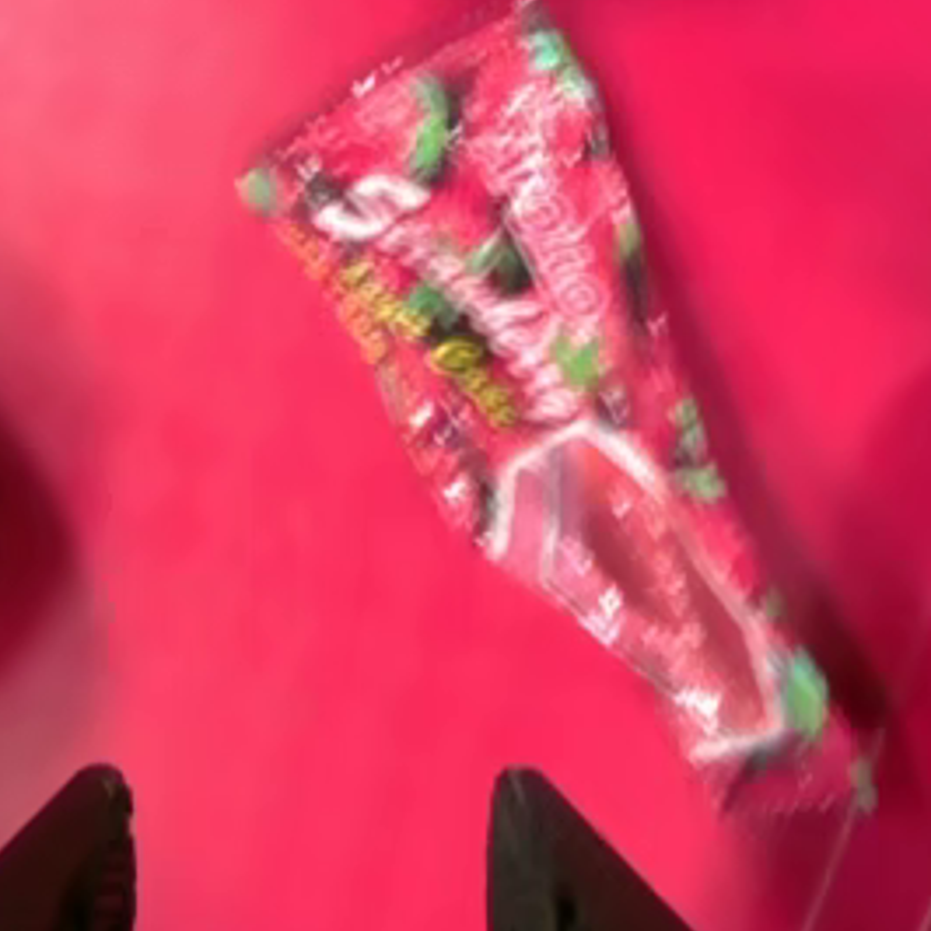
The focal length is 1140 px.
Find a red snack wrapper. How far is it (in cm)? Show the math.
Pixel: (439, 194)
Edge pixels: (377, 75), (838, 802)
Span in the image = sqrt((838 - 377)^2 + (802 - 75)^2) = 861 px
Real span: about 14.2 cm
Distance from the camera = focal length * real span / span in the image = 1140 * 14.2 / 861 = 18.8 cm
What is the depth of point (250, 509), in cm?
20.7
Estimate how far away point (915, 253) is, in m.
0.179
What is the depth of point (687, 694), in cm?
18.7
